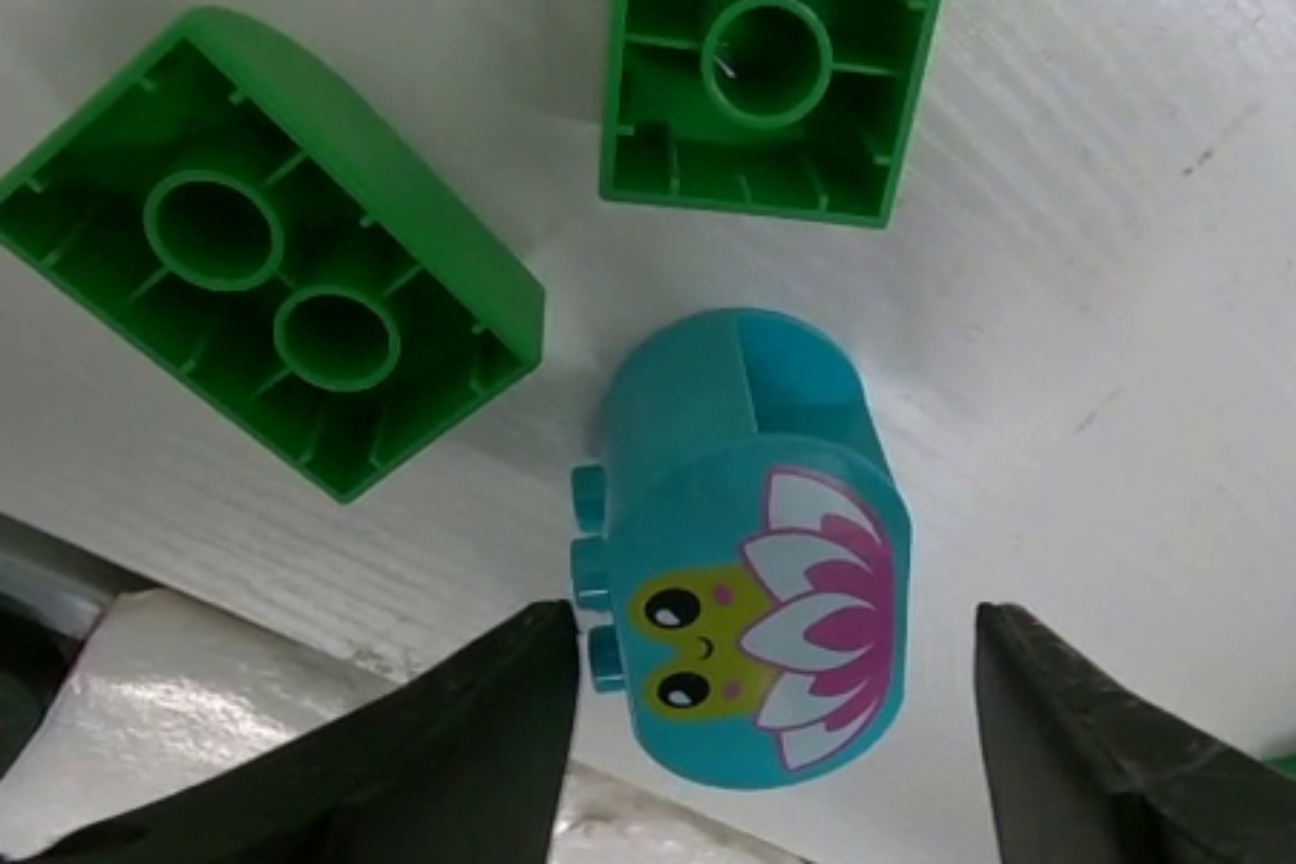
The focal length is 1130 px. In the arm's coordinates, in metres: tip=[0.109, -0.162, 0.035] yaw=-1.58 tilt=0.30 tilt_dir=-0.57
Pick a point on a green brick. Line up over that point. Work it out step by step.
Green brick: pixel (223, 205)
Spot straight below the gripper: (767, 625)
Offset right in the picture ≈ -0.056 m
Offset up in the picture ≈ 0.057 m
Picture right, in the arm's axes = (cos(yaw), sin(yaw)) = (cos(-1.58), sin(-1.58)) = (-0.009, -1.000)
Picture up, in the arm's axes = (-sin(yaw), cos(yaw)) = (1.000, -0.009)
Move = offset right × picture right + offset up × picture up = -0.056 × (-0.009, -1.000) + 0.057 × (1.000, -0.009) = (0.058, 0.055) m
Goal = tip + move = (0.109, -0.162) + (0.058, 0.055) = (0.167, -0.107) m
Distance to move = √(0.058² + 0.055²) = 0.080 m
Lined up before moving (within 0.02 m)? 0.080 ≥ 0.02, so no
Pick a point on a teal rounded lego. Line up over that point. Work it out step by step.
Teal rounded lego: pixel (741, 551)
Spot straight below the gripper: (767, 625)
Offset right in the picture ≈ -0.004 m
Offset up in the picture ≈ 0.020 m
Picture right, in the arm's axes = (cos(yaw), sin(yaw)) = (cos(-1.58), sin(-1.58)) = (-0.009, -1.000)
Picture up, in the arm's axes = (-sin(yaw), cos(yaw)) = (1.000, -0.009)
Move = offset right × picture right + offset up × picture up = -0.004 × (-0.009, -1.000) + 0.020 × (1.000, -0.009) = (0.020, 0.004) m
Goal = tip + move = (0.109, -0.162) + (0.020, 0.004) = (0.129, -0.158) m
Distance to move = √(0.020² + 0.004²) = 0.02040 m
Lined up before moving (within 0.02 m)? 0.02040 ≥ 0.02, so no
